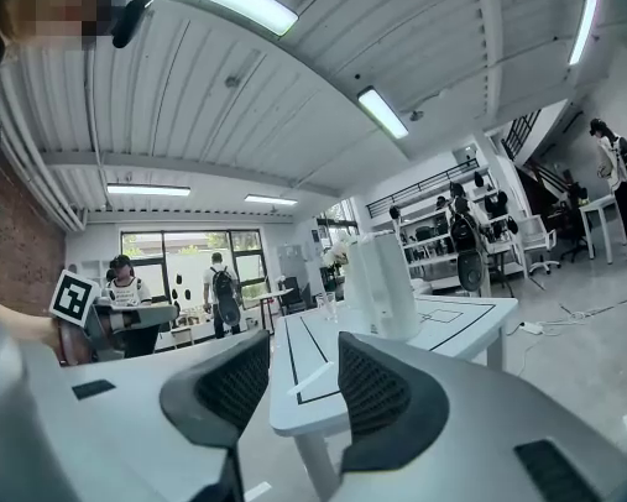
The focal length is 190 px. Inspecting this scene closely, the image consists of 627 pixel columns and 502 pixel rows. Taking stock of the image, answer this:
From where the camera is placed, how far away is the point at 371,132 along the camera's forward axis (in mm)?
2457

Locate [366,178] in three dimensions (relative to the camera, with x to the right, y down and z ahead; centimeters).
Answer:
(130.6, -174.6, 426.6)

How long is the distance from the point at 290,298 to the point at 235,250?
193.3 centimetres

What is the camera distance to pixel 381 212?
5.396m

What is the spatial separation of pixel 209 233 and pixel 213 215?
0.465 metres

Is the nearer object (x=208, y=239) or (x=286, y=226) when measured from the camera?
(x=208, y=239)

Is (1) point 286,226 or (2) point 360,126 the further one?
(1) point 286,226

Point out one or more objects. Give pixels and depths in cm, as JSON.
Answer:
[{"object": "kettle", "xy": [380, 283], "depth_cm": 34.9}, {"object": "table", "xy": [448, 325], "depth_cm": 37.8}]

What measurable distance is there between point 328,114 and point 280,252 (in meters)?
3.399

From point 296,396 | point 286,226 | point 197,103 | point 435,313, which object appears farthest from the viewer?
point 286,226

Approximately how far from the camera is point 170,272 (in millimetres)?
3514

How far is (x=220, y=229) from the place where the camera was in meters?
4.439

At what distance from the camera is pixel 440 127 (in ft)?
8.857

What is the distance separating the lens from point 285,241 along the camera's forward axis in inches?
201.37

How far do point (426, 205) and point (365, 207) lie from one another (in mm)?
1815

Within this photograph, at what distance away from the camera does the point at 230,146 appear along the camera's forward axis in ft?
7.361

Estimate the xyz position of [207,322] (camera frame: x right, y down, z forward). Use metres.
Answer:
(-2.420, 1.664, 3.783)

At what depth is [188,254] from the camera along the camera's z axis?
3.867m
